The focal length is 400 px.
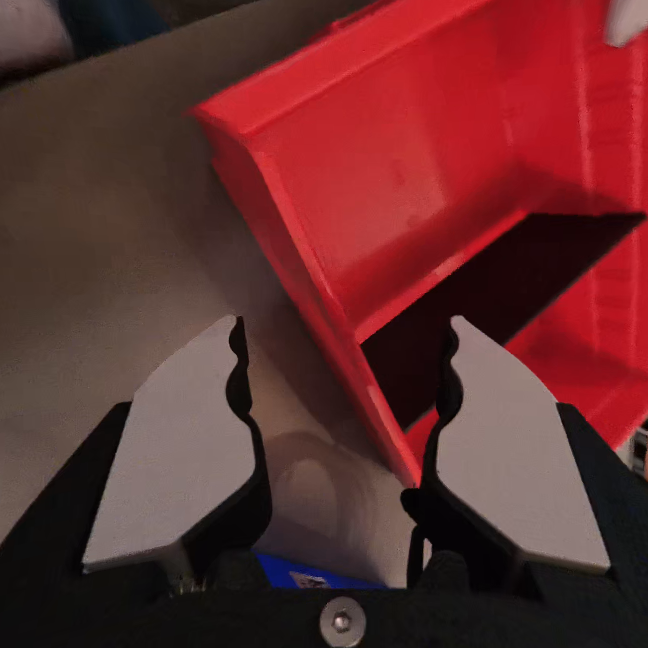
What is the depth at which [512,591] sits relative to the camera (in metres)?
0.060

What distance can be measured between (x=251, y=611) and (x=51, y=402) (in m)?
0.176

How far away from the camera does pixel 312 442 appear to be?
0.876 feet

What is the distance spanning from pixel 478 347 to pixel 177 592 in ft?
0.283

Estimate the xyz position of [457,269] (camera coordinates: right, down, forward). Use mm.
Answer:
(91, -35, 266)

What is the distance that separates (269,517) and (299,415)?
7.08 inches

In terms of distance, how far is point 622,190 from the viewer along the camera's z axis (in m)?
0.232

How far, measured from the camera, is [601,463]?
7.1 centimetres

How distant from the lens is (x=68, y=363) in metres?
0.185

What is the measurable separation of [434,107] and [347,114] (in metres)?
0.059

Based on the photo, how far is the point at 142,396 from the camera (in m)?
0.094

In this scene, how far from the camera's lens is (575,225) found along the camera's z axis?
9.85 inches

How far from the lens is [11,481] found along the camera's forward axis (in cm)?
18.5

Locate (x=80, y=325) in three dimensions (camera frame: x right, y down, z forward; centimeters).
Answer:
(-10.6, 0.2, 18.3)

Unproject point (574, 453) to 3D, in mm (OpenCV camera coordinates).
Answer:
(49, 25, 73)

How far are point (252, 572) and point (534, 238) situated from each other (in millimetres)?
266

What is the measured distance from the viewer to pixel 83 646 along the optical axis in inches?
1.98
